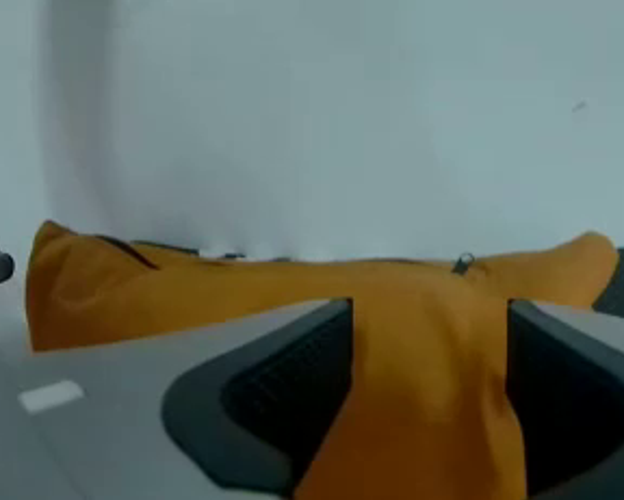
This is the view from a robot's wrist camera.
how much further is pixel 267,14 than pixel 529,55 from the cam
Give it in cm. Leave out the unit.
7.3
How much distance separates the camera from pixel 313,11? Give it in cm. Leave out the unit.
21.5
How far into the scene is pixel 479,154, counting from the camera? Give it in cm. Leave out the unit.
21.7
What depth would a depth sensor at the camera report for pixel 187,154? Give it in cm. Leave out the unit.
35.7
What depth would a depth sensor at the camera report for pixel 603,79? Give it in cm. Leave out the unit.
14.2
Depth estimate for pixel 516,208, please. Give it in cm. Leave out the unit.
22.7
